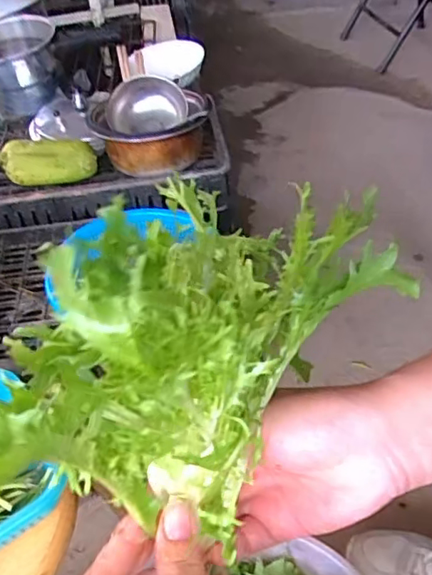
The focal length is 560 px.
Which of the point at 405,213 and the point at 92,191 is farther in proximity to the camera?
the point at 405,213

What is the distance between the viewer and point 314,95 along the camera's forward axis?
5.930 ft

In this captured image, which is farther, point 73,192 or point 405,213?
point 405,213

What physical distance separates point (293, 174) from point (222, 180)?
57.6 centimetres

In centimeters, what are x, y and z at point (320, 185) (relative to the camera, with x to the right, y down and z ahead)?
(25.4, -24.5, 136.9)

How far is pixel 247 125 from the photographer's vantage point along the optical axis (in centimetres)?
169.5

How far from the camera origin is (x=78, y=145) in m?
0.966

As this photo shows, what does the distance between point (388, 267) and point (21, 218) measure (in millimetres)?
793

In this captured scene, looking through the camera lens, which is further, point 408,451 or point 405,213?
point 405,213

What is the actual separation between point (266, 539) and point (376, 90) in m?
1.758

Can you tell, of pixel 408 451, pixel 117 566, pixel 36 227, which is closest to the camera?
pixel 117 566

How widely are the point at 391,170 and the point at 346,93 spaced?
47.9cm

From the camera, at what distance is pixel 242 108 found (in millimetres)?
1807

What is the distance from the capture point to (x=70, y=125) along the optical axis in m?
1.080

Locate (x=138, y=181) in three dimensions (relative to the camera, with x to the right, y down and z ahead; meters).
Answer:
(-0.125, -0.172, 0.942)

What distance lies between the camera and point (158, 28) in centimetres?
156.4

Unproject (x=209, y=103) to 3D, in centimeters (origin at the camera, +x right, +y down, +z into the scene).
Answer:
(-1.0, -31.1, 97.8)

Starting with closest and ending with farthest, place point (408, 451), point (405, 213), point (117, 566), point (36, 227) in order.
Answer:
point (117, 566)
point (408, 451)
point (36, 227)
point (405, 213)

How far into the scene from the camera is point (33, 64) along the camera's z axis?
3.753 ft

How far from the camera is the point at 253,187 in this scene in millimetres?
1427

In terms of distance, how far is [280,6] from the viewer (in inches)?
98.43

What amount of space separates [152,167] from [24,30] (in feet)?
1.642

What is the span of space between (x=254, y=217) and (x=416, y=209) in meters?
0.371
